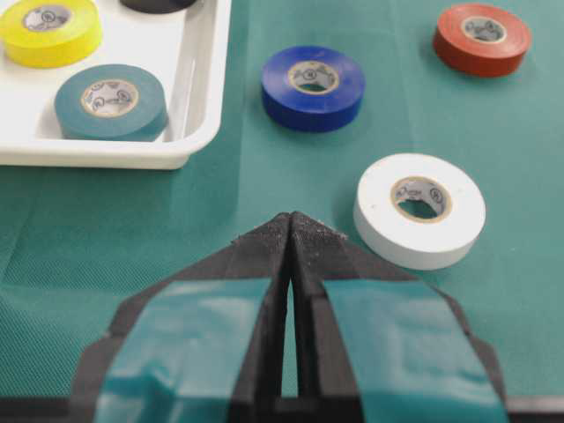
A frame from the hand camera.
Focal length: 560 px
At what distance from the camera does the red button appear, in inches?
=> red button not found
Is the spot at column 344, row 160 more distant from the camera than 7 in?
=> yep
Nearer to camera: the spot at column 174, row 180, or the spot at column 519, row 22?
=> spot at column 174, row 180
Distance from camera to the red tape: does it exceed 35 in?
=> nope
